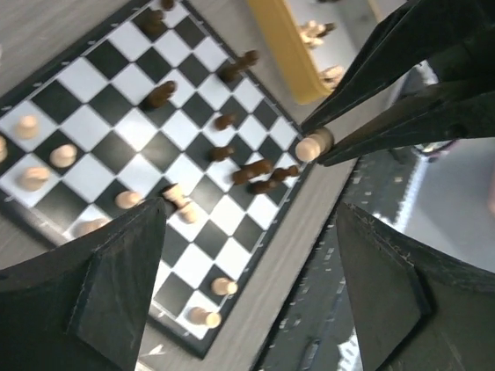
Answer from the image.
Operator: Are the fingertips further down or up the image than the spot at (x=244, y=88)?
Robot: In the image, the fingertips appear further down.
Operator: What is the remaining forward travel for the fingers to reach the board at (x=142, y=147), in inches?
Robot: 6in from the fingertips.
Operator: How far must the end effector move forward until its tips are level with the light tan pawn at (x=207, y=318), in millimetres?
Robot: About 26mm along the axis.
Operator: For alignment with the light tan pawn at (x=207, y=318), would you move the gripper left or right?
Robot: I'm going with left.
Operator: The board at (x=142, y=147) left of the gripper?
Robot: yes
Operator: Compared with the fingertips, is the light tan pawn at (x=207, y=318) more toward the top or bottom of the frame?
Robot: The light tan pawn at (x=207, y=318) is closer to the bottom edge than the fingertips.
